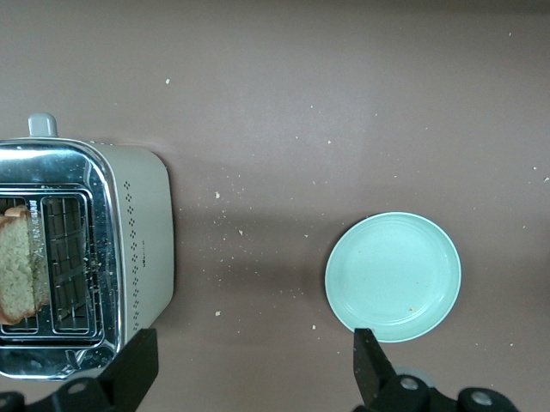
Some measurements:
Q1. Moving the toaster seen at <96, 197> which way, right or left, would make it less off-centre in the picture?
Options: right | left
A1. right

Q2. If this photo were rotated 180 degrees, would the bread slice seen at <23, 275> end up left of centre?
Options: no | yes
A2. no

